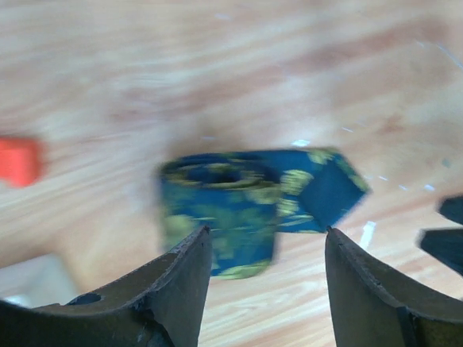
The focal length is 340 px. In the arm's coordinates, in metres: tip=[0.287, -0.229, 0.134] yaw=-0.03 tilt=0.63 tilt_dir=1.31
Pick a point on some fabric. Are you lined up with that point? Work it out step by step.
Fabric: at (256, 194)
Where the gripper would land if lowered straight down: (255, 204)
Error right in the image ≈ 0.001 m
Error up in the image ≈ 0.006 m
Image right, in the arm's axes = (cos(yaw), sin(yaw)) = (cos(-0.03), sin(-0.03)) = (1.000, -0.030)
Image up, in the arm's axes = (-sin(yaw), cos(yaw)) = (0.030, 1.000)
Move = error right × image right + error up × image up = 0.001 × (1.000, -0.030) + 0.006 × (0.030, 1.000) = (0.001, 0.006) m
New position = tip + move = (0.287, -0.229) + (0.001, 0.006) = (0.288, -0.223) m
Length of the move = √(0.001² + 0.006²) = 0.006 m
Lined up (within 0.02 m)? 0.006 < 0.02, so yes
